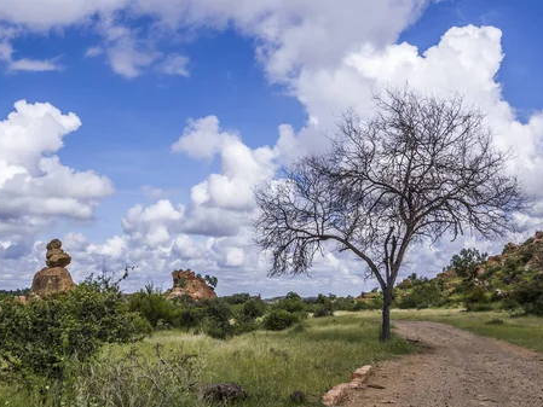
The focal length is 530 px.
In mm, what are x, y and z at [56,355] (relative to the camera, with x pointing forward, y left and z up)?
(7161, 2922, -2068)

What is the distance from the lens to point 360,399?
1001 cm

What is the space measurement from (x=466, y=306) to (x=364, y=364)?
37.7 m

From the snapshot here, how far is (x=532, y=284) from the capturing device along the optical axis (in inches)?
1721

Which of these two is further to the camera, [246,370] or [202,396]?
[246,370]

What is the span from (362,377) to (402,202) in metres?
10.9

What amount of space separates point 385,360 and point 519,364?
3.74 metres

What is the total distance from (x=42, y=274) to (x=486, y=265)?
5891 centimetres

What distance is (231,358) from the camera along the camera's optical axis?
1331 cm

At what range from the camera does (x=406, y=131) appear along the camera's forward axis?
21.3m

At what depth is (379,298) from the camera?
65.7 meters

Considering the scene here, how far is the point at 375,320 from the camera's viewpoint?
34195 millimetres

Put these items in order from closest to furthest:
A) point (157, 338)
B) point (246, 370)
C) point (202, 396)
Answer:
point (202, 396)
point (246, 370)
point (157, 338)

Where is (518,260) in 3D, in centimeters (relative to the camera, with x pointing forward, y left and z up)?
(6579, -3073, -708)

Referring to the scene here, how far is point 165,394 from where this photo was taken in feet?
21.6

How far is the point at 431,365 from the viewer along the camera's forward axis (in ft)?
49.9

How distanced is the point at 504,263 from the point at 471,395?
63.8 metres

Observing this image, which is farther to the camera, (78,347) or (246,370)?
(246,370)

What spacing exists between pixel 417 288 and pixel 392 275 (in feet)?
176

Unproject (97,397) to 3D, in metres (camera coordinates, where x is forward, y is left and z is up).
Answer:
(6.15, 2.03, -2.27)

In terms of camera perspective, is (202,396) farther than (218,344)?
No

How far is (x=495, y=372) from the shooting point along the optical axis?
13421 mm

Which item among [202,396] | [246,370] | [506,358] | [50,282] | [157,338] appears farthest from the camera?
[50,282]
